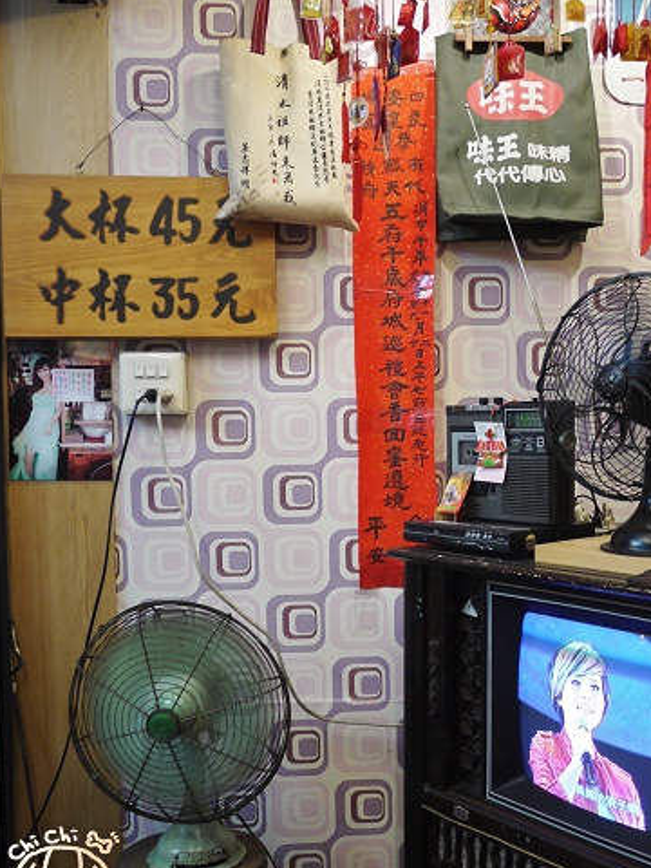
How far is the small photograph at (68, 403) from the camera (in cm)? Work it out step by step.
Endpoints: (57, 341), (57, 480)
Real span ≈ 27.3 cm
Apparent span = 480 - 341 = 139 px
Focal length ≈ 940 px
Depth = focal length × real span / apparent span = 940 × 27.3 / 139 = 184.6 cm
